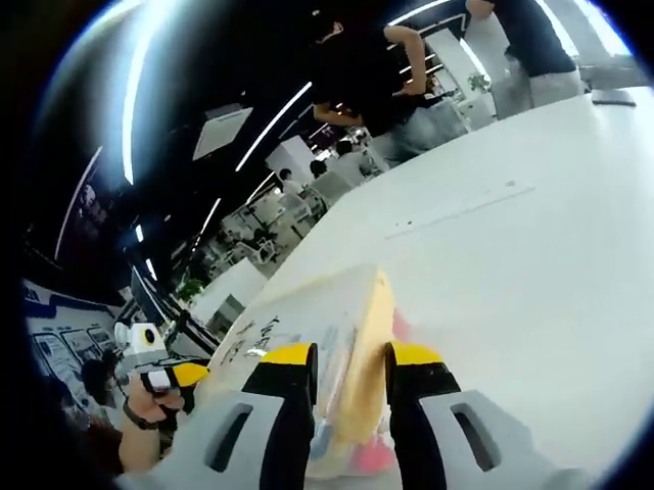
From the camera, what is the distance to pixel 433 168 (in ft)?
1.961

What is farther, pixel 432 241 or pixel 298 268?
pixel 298 268

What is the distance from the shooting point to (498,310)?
0.159 meters

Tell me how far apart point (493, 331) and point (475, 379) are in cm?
4.6

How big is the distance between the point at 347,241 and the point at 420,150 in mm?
687

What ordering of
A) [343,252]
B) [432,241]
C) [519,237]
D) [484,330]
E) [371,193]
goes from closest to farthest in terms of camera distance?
[484,330] → [519,237] → [432,241] → [343,252] → [371,193]

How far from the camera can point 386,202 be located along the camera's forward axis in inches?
23.86

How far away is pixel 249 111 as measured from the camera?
2738 millimetres

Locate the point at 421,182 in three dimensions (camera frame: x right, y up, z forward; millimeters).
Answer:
(210, 185, 567)

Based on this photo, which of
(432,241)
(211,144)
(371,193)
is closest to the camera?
(432,241)

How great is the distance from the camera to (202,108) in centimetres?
201.9

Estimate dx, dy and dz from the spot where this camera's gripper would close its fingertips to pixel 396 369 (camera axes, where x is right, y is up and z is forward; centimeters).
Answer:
(1.1, 0.1, -4.4)

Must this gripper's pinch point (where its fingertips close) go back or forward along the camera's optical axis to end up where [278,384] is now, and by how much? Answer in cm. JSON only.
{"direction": "back", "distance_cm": 5.7}

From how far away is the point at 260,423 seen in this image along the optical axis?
0.046 meters

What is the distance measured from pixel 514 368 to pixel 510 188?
0.299 metres

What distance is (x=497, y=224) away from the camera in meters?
0.246

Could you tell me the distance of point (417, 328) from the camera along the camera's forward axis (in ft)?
0.688

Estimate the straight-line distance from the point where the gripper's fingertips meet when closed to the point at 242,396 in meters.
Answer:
0.085

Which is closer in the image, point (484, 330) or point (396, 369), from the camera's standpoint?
point (396, 369)

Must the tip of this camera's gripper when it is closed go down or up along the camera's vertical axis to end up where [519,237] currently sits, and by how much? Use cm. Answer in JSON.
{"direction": "up", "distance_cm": 6.8}

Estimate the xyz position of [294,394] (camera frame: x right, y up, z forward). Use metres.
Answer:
(-0.020, -0.055, 0.065)

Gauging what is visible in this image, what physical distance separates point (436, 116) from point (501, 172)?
0.639m

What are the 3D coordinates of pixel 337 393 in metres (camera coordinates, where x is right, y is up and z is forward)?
(-0.005, -0.079, 0.098)

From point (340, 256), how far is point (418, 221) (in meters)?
0.194

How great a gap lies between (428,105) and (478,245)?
870 mm

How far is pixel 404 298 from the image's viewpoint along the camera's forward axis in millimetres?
260

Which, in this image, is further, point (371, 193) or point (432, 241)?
point (371, 193)
